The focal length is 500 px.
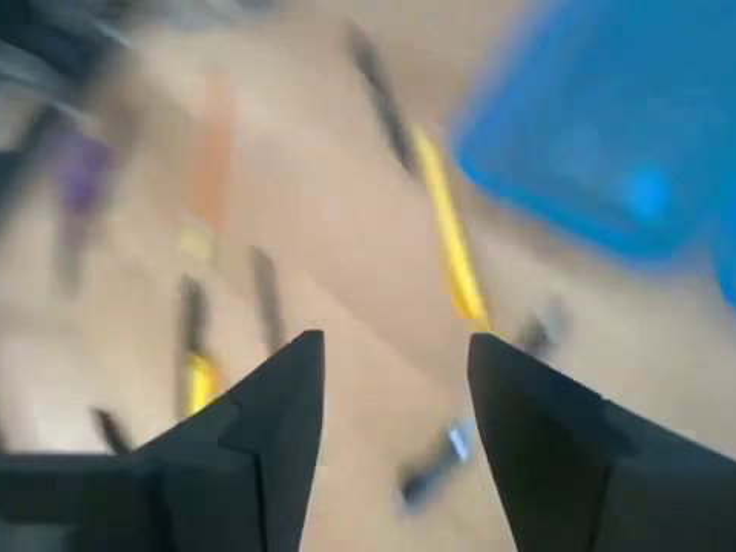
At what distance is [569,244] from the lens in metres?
0.27

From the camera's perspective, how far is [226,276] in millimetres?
388

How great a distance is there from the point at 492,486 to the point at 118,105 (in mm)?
521

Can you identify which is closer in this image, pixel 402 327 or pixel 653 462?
pixel 653 462

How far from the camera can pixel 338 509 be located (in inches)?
11.26

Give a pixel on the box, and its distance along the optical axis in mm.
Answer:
(660,146), 268 mm

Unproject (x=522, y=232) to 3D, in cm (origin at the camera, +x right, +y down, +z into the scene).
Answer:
(8.9, -2.5, 28.9)

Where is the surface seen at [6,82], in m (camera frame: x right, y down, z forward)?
(-0.411, -0.221, 0.540)

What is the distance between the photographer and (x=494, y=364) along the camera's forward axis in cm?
8.8

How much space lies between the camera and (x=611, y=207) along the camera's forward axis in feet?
0.89

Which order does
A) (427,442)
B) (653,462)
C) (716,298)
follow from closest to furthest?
(653,462)
(716,298)
(427,442)

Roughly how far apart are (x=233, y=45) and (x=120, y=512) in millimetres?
500

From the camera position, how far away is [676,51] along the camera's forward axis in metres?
0.28

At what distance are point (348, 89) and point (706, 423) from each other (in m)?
0.31

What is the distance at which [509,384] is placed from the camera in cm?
8.3

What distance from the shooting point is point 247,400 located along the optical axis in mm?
70

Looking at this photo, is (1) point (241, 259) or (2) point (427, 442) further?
(1) point (241, 259)

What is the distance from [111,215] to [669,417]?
481 mm
